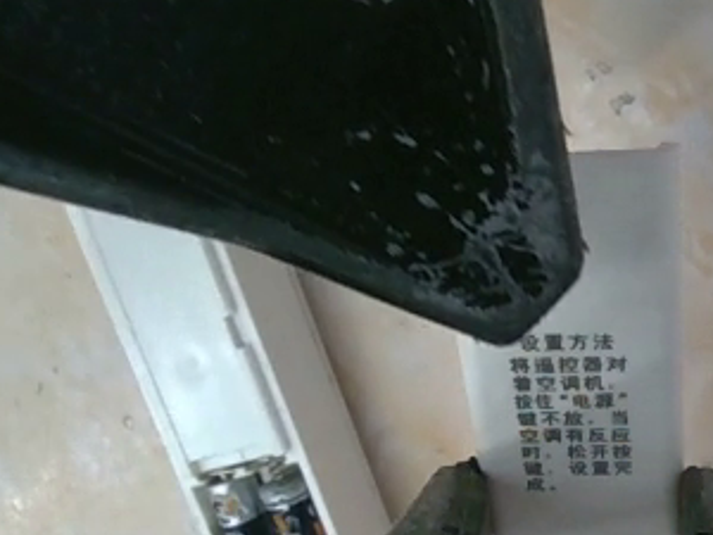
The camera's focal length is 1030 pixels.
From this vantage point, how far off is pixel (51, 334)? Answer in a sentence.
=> I'd say 245 mm.
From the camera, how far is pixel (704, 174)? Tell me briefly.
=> 175 mm, roughly.
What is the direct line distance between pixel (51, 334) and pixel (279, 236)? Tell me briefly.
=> Around 167 mm, point to point.
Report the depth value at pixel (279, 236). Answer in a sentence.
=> The camera is 90 mm from pixel (279, 236).
